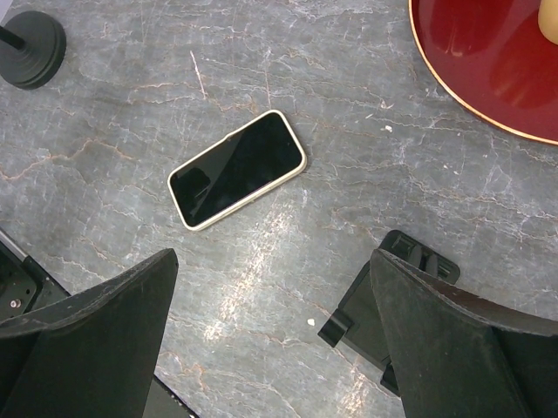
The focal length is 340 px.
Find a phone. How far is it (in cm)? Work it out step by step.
Location: (258, 156)
Edge pixels: (176, 205), (295, 135)
Size in pixels = √((295 - 176)² + (205 - 135)²) = 138 px
Actual size ≈ 15.1 cm
Depth = focal length · actual size / size in pixels = 340 · 15.1 / 138 = 37.2 cm
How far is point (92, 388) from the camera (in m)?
0.081
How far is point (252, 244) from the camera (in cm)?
35.7
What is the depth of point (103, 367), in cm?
8.6
